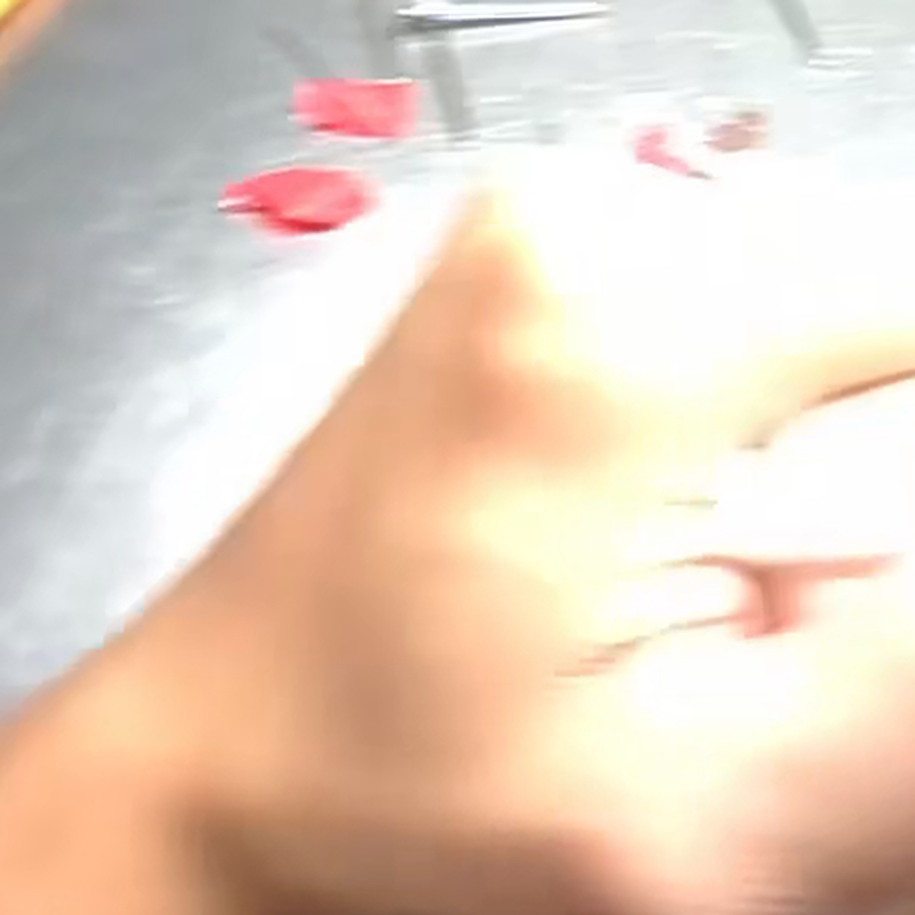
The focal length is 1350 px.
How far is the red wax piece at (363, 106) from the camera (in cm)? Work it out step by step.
Edge pixels: (293, 107), (418, 109)
Actual span ≈ 2.6 cm
Span in the image = √((418 - 293)² + (109 - 107)²) = 125 px
Depth = focal length · actual span / span in the image = 1350 · 2.6 / 125 = 28.1 cm
